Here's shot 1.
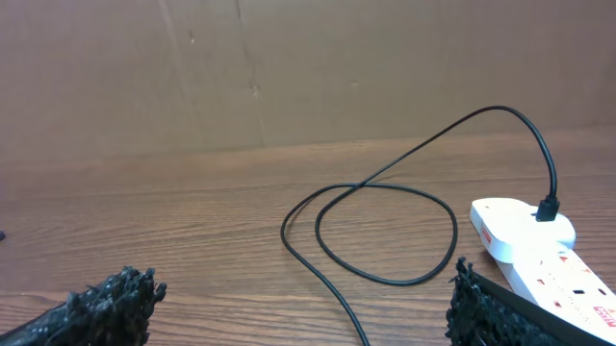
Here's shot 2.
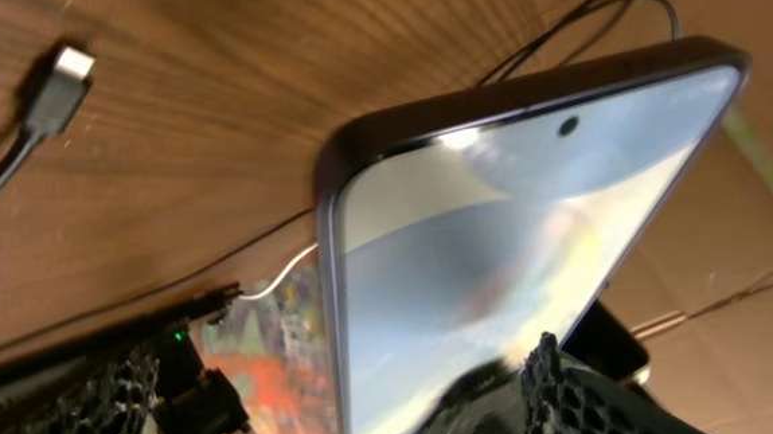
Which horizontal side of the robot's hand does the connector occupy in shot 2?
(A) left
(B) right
A
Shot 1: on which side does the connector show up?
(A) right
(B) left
A
